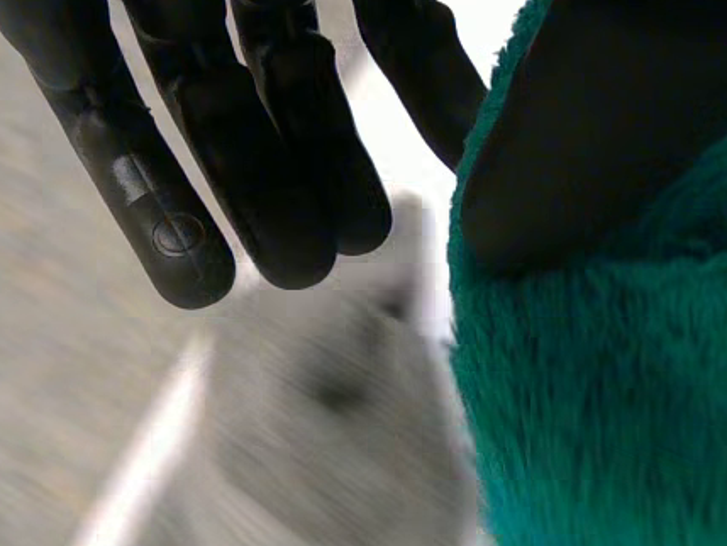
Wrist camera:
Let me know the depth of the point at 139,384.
About 63.0 cm.

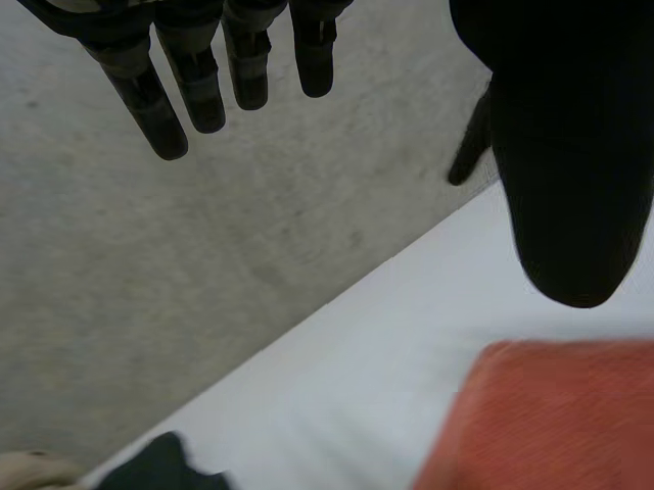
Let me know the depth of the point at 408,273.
About 66.3 cm.

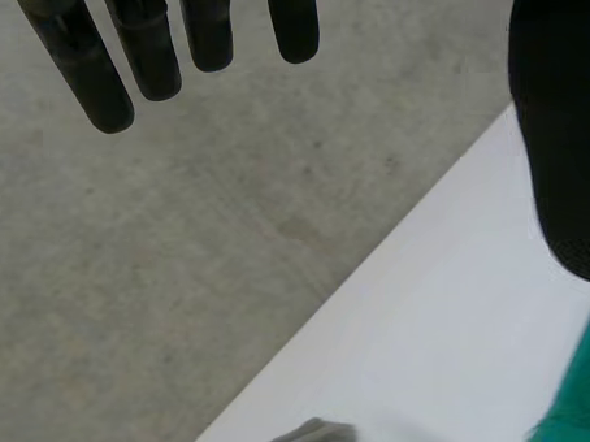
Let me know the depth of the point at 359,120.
About 75.4 cm.

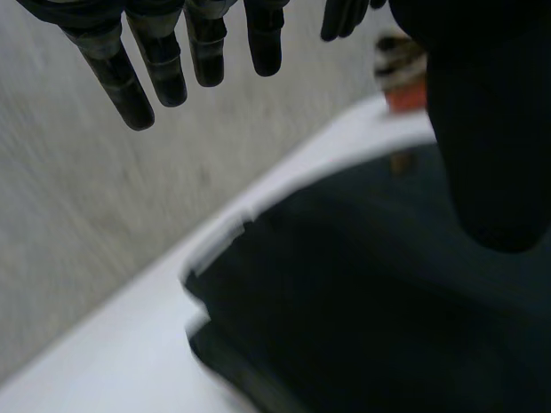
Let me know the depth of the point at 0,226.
About 48.8 cm.

